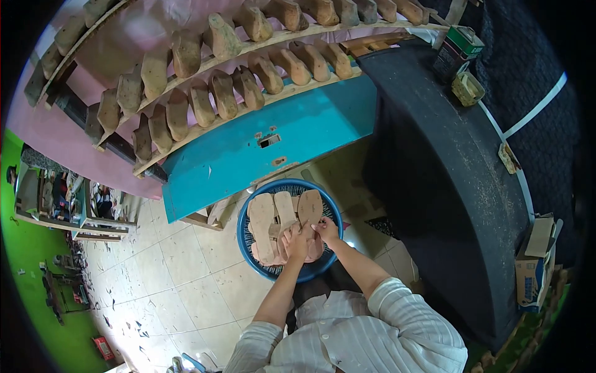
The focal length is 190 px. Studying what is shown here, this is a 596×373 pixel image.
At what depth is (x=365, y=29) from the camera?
772 millimetres

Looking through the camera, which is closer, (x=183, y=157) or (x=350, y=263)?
(x=350, y=263)

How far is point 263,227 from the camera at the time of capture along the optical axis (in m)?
0.642

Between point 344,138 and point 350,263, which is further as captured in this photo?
point 344,138

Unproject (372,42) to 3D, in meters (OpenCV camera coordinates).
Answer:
(0.303, -0.553, 0.529)

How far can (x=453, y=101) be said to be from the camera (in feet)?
1.650

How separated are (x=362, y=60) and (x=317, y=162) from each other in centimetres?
91.2

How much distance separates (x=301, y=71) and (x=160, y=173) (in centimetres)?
70.8

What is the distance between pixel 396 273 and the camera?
112.5cm

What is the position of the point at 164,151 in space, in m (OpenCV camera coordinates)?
(-0.388, -0.107, 0.480)

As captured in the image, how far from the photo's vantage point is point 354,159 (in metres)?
1.352

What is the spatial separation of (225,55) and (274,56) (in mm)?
309

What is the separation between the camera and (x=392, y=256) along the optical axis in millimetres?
1141

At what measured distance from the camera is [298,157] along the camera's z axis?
0.733 metres

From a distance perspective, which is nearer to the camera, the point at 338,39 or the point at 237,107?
the point at 237,107

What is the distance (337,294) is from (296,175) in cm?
96.3

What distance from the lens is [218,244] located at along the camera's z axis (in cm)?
125.6

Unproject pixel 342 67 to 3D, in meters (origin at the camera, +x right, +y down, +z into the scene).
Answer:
(0.154, -0.368, 0.493)

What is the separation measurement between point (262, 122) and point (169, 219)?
587mm

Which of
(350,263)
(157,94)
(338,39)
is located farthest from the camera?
(338,39)

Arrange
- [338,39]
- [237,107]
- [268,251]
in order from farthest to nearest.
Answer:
[338,39] > [268,251] > [237,107]

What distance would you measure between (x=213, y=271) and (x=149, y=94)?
1.251m

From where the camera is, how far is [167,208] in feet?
2.334
